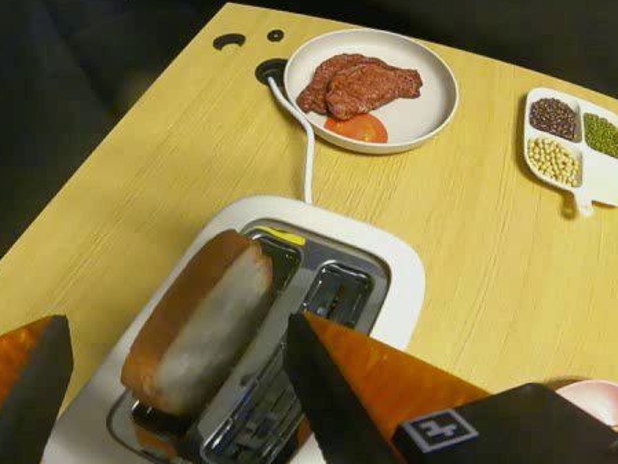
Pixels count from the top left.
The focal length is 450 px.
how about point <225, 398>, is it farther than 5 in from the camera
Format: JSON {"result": true}
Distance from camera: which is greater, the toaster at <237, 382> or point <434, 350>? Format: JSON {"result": "point <434, 350>"}
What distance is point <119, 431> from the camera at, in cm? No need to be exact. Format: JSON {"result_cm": 17}
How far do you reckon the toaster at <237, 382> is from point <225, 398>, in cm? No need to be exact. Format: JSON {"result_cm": 1}
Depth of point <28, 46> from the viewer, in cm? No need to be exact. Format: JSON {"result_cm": 60}
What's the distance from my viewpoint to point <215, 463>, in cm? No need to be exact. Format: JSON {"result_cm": 17}
